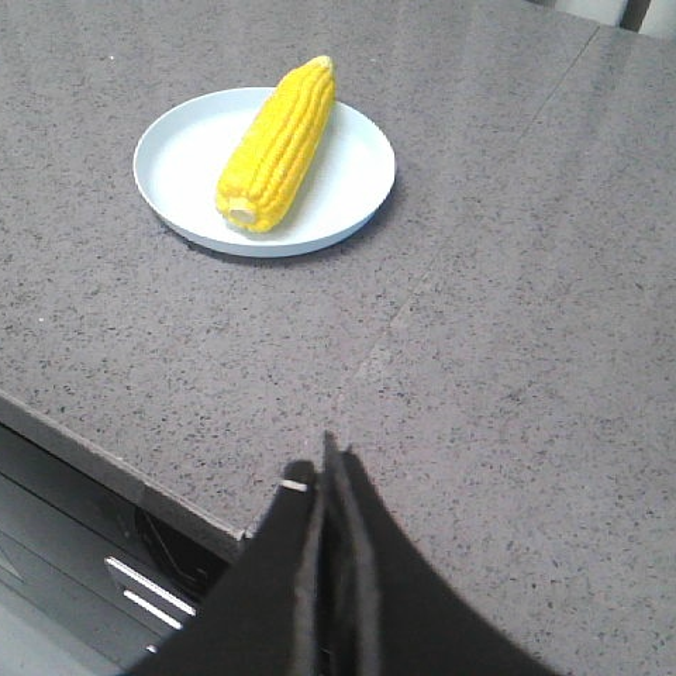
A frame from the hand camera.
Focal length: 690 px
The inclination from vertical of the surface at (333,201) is 86 degrees.
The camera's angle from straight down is 40 degrees.
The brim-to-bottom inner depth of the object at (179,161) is 1.8 centimeters.
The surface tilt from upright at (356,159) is 66 degrees.
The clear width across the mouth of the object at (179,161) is 17.4 centimeters.
